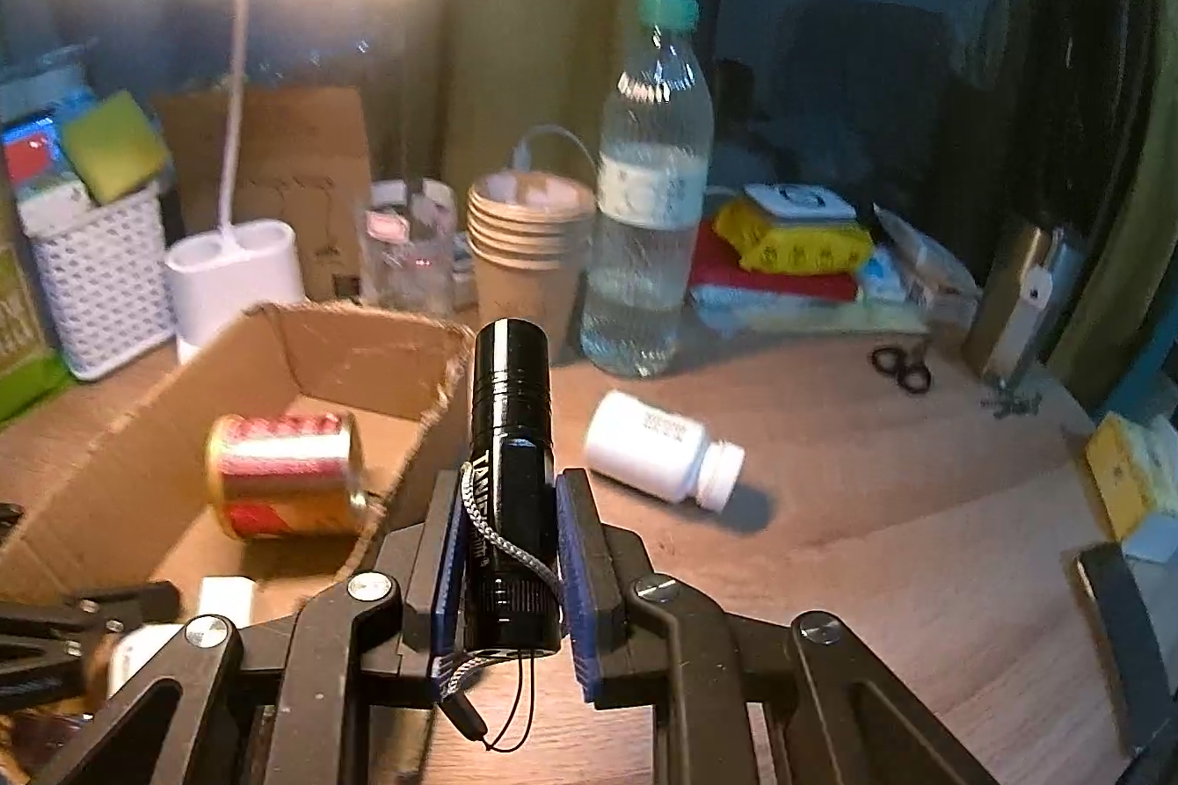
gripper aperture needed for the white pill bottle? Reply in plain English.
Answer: Approximately 0.041 m.
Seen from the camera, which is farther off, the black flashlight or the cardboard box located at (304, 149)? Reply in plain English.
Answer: Probably the cardboard box.
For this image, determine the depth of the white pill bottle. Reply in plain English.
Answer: 0.244 m from the camera.
